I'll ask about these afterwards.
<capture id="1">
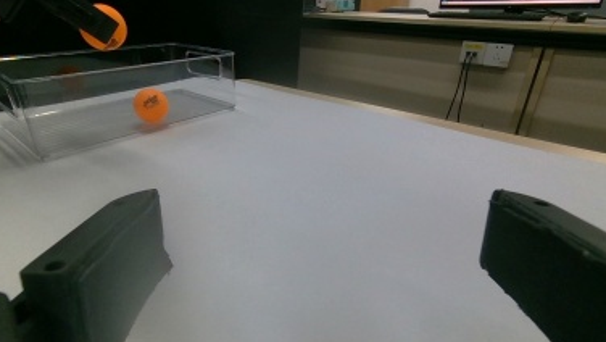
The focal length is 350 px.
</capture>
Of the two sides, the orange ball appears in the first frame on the left.
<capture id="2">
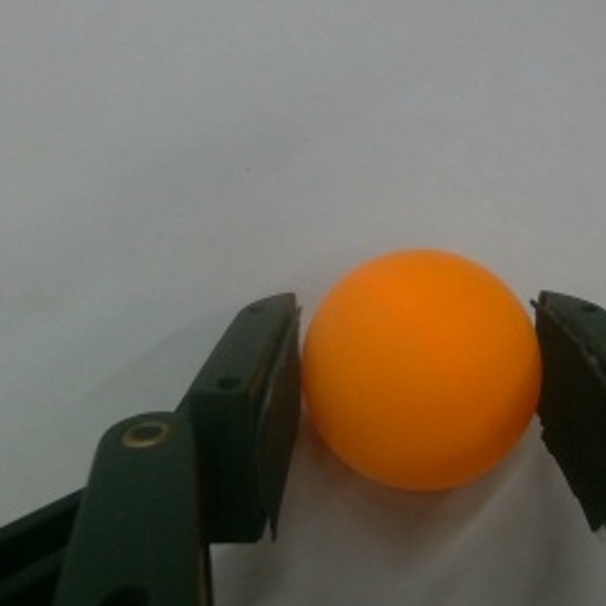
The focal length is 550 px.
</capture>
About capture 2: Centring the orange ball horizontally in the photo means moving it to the left.
